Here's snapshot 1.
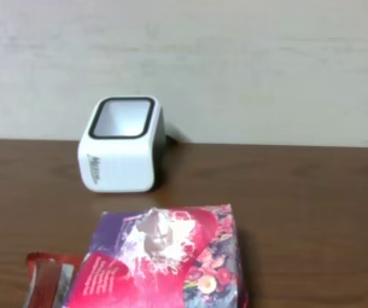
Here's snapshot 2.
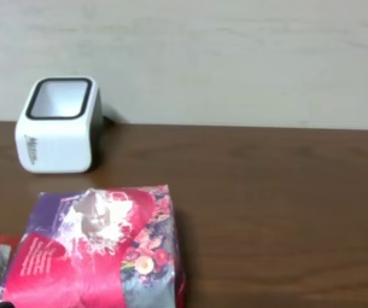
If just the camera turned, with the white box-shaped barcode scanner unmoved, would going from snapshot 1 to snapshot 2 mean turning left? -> no
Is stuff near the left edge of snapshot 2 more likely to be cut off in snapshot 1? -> no
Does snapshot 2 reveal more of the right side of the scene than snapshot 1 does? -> yes
